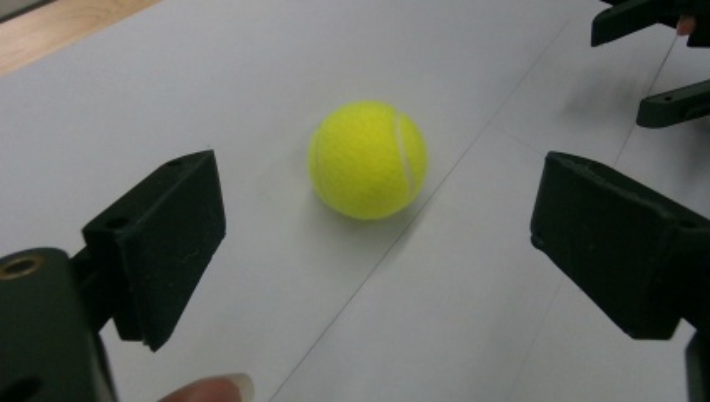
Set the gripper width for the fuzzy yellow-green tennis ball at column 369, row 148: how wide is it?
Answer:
I'd put it at 6.2 cm.
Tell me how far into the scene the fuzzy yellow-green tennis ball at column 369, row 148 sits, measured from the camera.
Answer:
Close to 17.9 cm.
